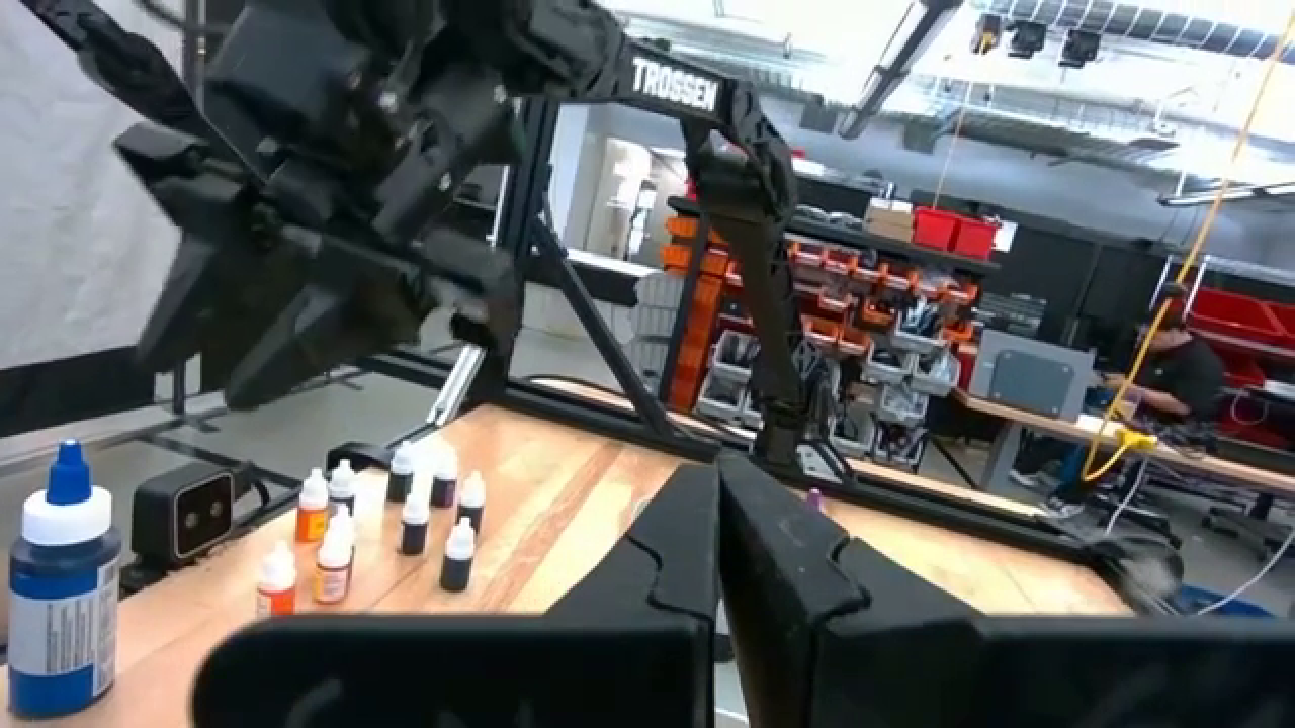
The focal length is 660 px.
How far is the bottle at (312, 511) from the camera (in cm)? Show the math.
Real size ≈ 4.8 cm
Endpoints: (312, 470), (312, 540)
Size in the image = 540 - 470 = 70 px
Distance from the camera = focal length · real size / size in the image = 660 · 4.8 / 70 = 45.3 cm
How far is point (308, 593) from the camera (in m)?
0.392
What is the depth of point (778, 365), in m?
0.714
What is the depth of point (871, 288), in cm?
205.6
